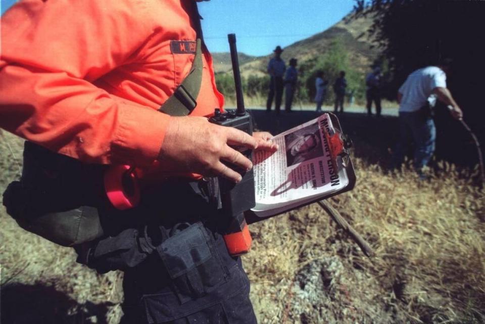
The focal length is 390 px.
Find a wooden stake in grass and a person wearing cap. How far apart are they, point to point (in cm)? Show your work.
Wooden stake in grass: at (347, 227), depth ≈ 225.9 cm
Person wearing cap: at (422, 113), depth ≈ 468.9 cm
Gap across the image ≈ 183.7 cm
Depth gap = 468.9 - 225.9 = 243.0 cm
Straight-line distance = √(gap across the image² + depth gap²) = √(183.7² + 243.0²) = 304.6 cm
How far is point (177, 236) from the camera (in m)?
1.31
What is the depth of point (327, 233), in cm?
296.3
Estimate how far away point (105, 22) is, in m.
1.05
